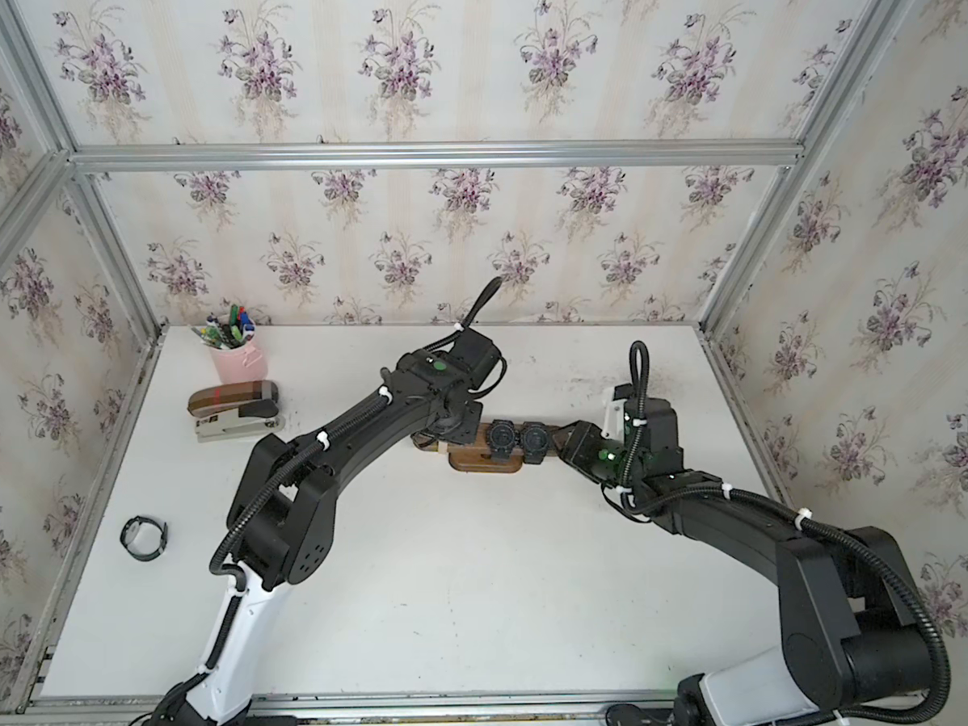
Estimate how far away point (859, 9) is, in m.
0.824
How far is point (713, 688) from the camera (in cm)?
63.7
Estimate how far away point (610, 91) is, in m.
0.920
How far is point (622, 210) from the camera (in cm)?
107.5
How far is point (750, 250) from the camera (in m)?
1.102
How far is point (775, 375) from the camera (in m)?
1.080
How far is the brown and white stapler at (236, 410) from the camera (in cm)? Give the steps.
Endpoints: (193, 417), (278, 404)
True span ≈ 15.4 cm
Span in the image = sqrt((278 - 193)^2 + (417 - 404)^2) = 86 px
Focal length ≈ 590 px
Depth = focal length * true span / span in the image = 590 * 15.4 / 86 = 105.7 cm
